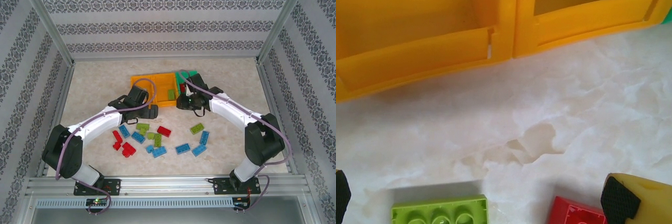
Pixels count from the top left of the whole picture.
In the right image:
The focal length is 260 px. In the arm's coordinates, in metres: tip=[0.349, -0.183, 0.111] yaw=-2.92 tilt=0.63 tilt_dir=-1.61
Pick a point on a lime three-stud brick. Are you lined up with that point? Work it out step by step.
Lime three-stud brick: pixel (440, 221)
Spot straight below the gripper: (449, 157)
Error right in the image ≈ -0.006 m
Error up in the image ≈ -0.042 m
Image right, in the arm's axes = (cos(yaw), sin(yaw)) = (cos(-2.92), sin(-2.92)) = (-0.976, -0.220)
Image up, in the arm's axes = (-sin(yaw), cos(yaw)) = (0.220, -0.976)
Move = error right * image right + error up * image up = -0.006 * (-0.976, -0.220) + (-0.042) * (0.220, -0.976) = (-0.003, 0.042) m
New position = tip + move = (0.349, -0.183) + (-0.003, 0.042) = (0.346, -0.141) m
Distance to move = sqrt((-0.003)^2 + 0.042^2) = 0.042 m
Lined up (within 0.02 m)? 0.042 >= 0.02, so no
